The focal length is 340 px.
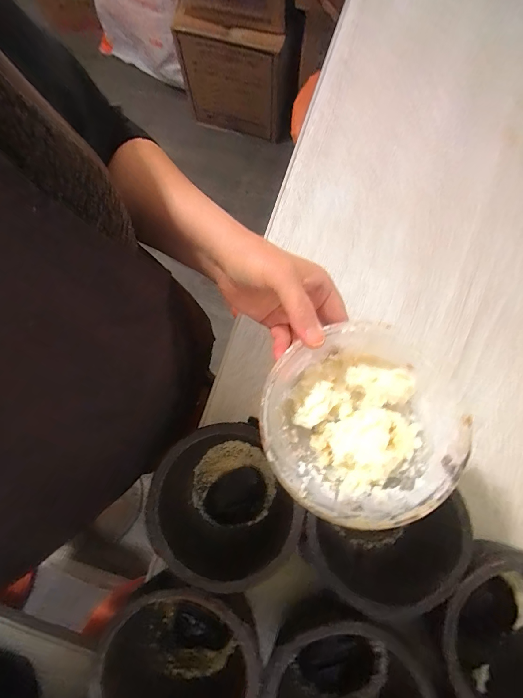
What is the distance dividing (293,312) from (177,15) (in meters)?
1.310

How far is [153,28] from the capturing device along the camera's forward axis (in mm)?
1200

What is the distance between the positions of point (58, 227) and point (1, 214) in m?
0.026

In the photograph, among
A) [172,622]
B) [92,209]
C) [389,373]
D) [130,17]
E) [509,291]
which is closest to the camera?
[92,209]

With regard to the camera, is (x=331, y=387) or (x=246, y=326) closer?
(x=331, y=387)

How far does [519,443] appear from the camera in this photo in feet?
1.329

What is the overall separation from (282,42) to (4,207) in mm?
1252

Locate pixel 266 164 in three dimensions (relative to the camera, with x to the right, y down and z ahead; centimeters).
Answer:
(2.2, -84.0, 154.4)

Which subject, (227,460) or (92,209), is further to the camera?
(227,460)

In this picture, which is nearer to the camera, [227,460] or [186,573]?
[186,573]

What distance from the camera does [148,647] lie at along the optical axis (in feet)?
1.209

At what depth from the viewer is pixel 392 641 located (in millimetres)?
300

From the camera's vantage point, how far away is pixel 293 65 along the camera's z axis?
109.0 centimetres

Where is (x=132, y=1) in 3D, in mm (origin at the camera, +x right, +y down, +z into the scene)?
(-439, -1176, 1147)

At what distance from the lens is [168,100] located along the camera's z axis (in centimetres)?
150.9

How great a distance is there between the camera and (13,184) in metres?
0.166

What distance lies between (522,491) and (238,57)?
1406mm

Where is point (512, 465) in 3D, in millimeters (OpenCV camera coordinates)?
(297, 138, 404)

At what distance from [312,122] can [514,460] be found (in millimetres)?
512

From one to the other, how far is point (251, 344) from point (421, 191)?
30.6 centimetres

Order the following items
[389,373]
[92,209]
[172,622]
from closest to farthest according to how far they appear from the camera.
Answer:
[92,209] → [389,373] → [172,622]

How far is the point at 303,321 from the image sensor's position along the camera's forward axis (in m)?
0.252

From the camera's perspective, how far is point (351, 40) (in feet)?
1.572
